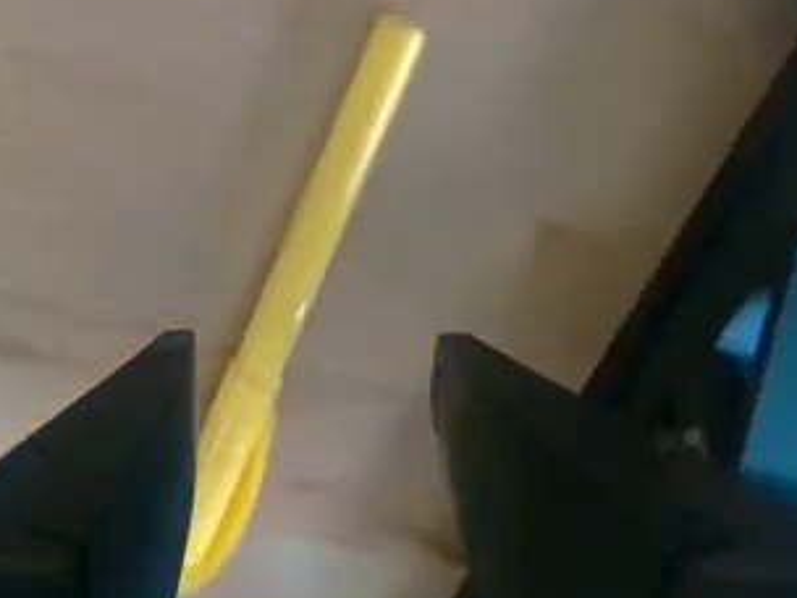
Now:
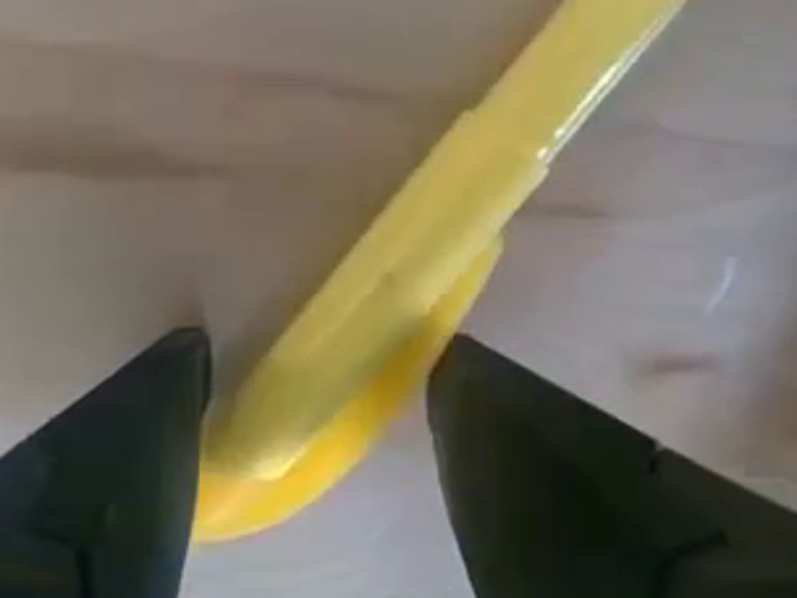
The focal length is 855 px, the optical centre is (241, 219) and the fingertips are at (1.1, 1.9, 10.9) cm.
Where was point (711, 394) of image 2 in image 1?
[332, 504]
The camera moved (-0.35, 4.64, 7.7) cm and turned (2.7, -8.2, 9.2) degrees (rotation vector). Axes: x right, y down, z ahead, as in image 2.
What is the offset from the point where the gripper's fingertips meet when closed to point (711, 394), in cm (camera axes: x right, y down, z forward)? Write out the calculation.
Match in image 1: (332, 504)
Lens distortion: small
Corrected for the turn = (332, 504) rotated by (-2.7, 8.2, -9.2) degrees = (511, 530)
Disparity in x = 511 − 711 = -200 px
Pixels from centre = 511 − 241 = 270 px
Depth = (focal length × move right − pixels from centre × move ahead) / disparity = (855 × (-0.35) − 270 × 7.7) / (-200) = (-299.25 − 2079) / (-200) = -2378.25 / (-200) = 11.9 cm
Right of the camera = (x − centre x) × depth / focal length = (711 − 241) × 11.9 / 855 = 6.5 cm
Down from the camera = (y − centre y) × depth / focal length = (394 − 219) × 11.9 / 855 = 2.4 cm
Offset = (right, down, depth) − fingertips = (6.5, 2.4, 11.9) − (1.1, 1.9, 10.9) = (5.4, 0.5, 1.0) cm
Is that point where the fingertips would close? no
